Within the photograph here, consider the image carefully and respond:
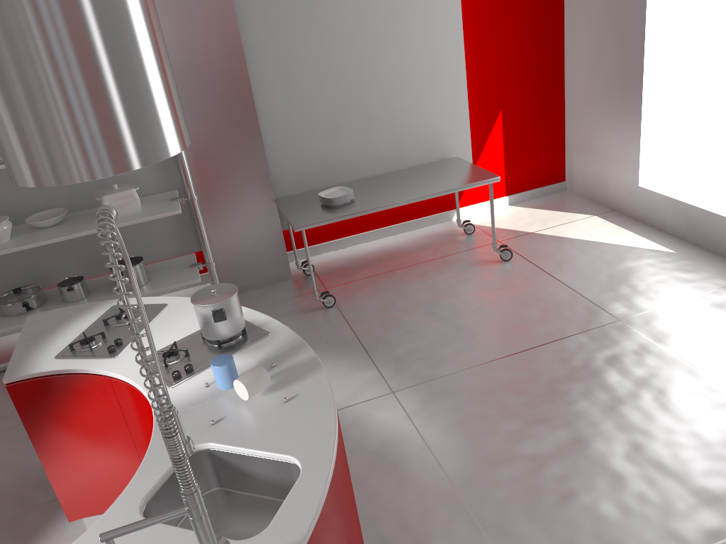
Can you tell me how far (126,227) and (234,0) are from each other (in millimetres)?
1788

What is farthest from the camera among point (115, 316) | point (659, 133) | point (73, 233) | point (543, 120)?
point (543, 120)

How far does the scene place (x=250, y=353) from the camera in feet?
7.99

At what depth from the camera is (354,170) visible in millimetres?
5004

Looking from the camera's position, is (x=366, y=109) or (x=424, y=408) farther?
(x=366, y=109)

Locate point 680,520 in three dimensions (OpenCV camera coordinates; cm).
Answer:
(126, 99, 251)

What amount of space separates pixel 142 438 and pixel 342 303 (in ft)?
7.30

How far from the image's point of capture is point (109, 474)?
2764mm

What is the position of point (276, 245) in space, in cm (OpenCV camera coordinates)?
(-68, -21, 497)

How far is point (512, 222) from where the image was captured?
5.52 m

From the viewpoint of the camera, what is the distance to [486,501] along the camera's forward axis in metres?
2.74

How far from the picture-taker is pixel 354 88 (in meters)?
4.76

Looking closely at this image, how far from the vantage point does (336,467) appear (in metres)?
1.86

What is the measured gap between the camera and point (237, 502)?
1.98 m

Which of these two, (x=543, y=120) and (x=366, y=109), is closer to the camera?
(x=366, y=109)

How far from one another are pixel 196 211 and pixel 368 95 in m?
1.58

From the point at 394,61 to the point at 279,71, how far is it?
888 mm

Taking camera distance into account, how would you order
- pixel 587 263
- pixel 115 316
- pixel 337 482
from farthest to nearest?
pixel 587 263
pixel 115 316
pixel 337 482

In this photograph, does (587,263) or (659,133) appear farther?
(659,133)

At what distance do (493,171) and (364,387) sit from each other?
2894mm

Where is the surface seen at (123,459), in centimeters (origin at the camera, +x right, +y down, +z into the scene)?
(-103, 80, 270)

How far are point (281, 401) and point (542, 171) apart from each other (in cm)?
447

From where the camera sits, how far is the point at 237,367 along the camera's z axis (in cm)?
235
